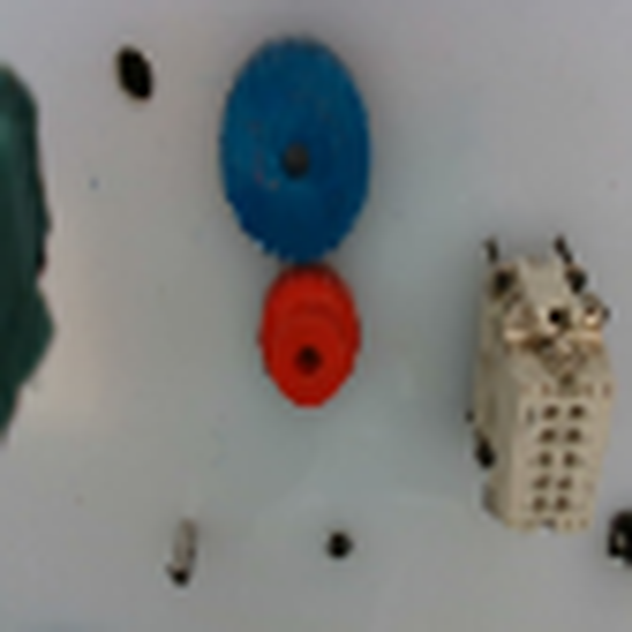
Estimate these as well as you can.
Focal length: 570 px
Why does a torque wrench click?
The click tells you the set torque has been reached, so you stop tightening.
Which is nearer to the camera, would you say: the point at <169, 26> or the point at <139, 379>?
The point at <169, 26>
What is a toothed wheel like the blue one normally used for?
It meshes with another gear to pass on rotation and change speed or torque.
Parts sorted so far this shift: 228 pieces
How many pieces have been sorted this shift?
228 pieces.
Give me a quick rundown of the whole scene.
A large blue toothed wheel sits near the top with a smaller red one just below it, on a pale surface. A beige block-shaped part with two columns of dark holes is on the right, and a dark green shape is cut off at the left edge. A few small dark pieces are scattered around, and the image is fairly blurry.
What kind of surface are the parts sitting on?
They're on a smooth, plain, pale grey-white surface.
